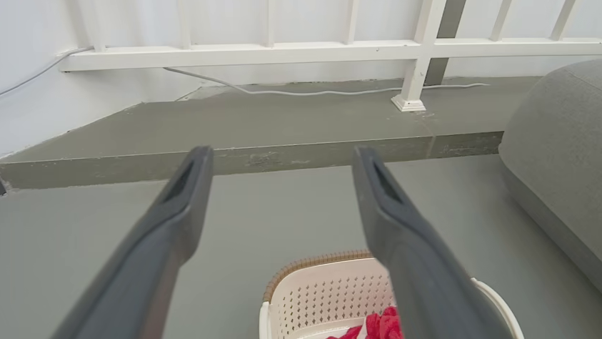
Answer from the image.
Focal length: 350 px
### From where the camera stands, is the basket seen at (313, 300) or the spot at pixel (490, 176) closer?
Closer: the basket seen at (313, 300)

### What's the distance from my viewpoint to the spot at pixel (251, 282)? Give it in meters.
It's about 0.617 meters away.

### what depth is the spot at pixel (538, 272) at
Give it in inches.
Looks like 26.7 inches.

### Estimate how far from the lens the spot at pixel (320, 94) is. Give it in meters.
1.014 meters, roughly.

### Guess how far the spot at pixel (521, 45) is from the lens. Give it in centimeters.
92.5 centimeters or so.

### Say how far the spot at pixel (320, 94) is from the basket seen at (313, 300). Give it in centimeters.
About 63.5 centimeters, straight-line.

